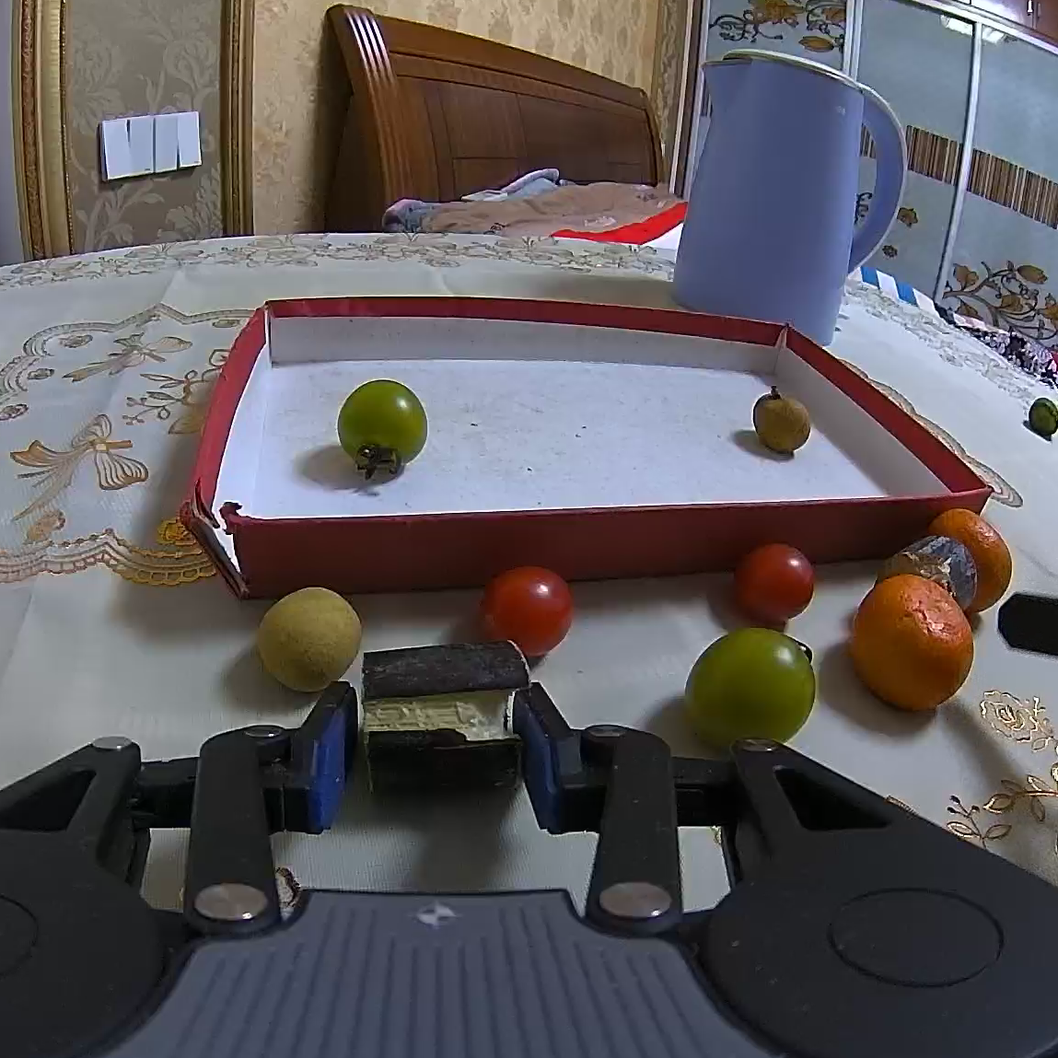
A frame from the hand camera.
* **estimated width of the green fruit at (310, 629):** 0.027 m.
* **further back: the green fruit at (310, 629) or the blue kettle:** The blue kettle.
